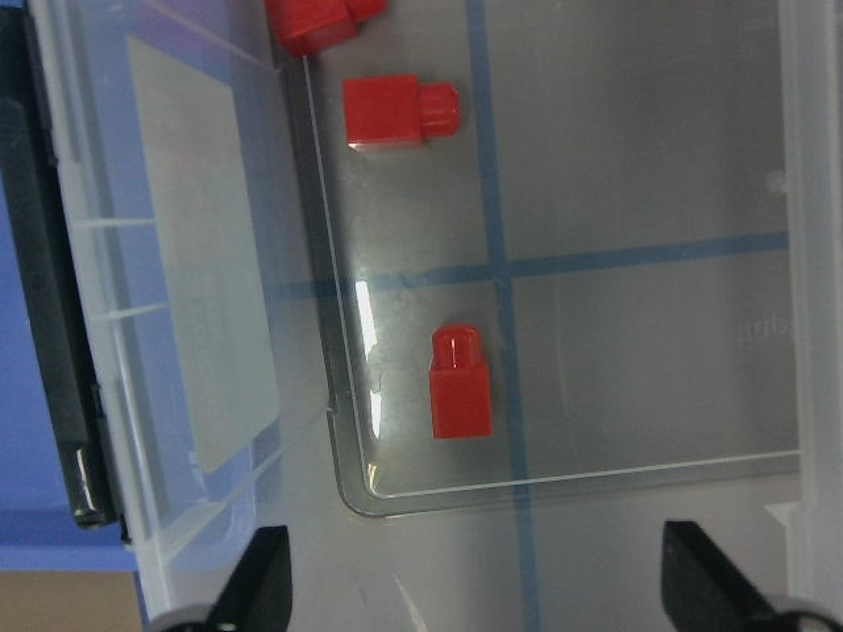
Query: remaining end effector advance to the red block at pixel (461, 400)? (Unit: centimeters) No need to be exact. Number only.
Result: 16
